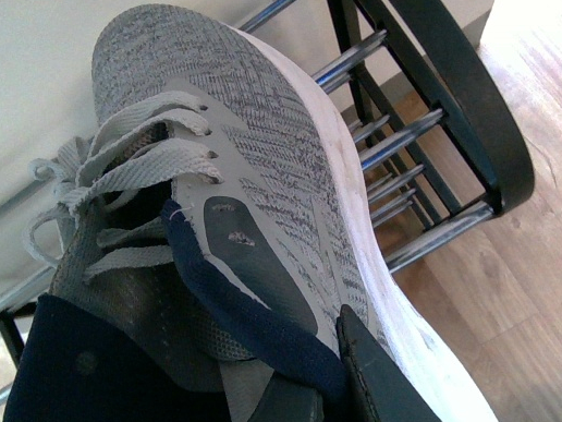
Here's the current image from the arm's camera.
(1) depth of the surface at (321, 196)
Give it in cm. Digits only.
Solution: 13
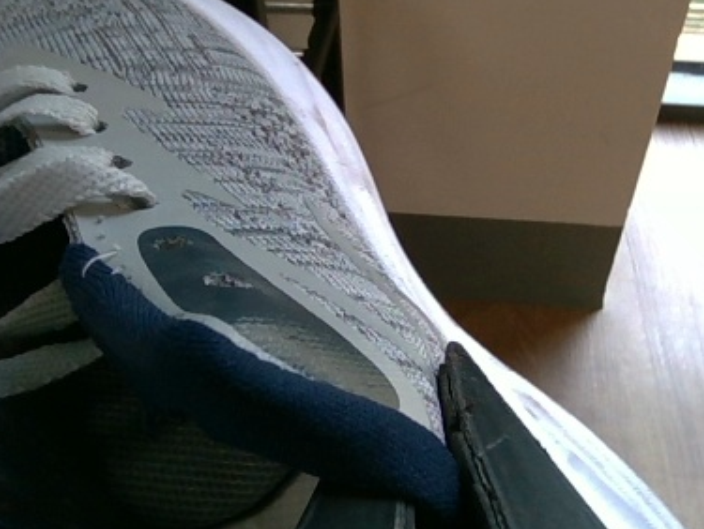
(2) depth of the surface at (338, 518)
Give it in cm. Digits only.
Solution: 7
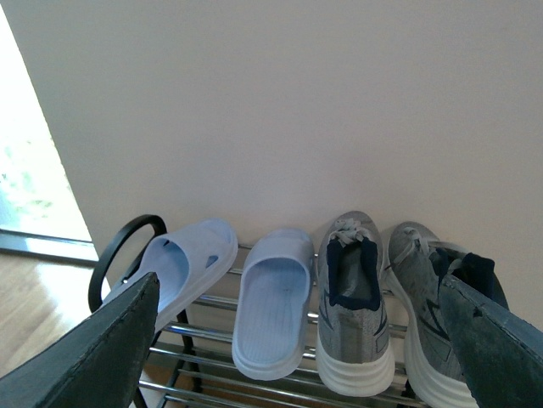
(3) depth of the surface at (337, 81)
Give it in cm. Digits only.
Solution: 43
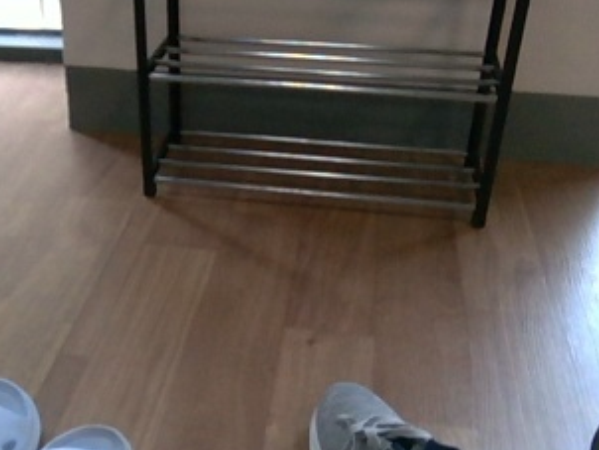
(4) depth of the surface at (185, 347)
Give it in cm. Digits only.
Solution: 88
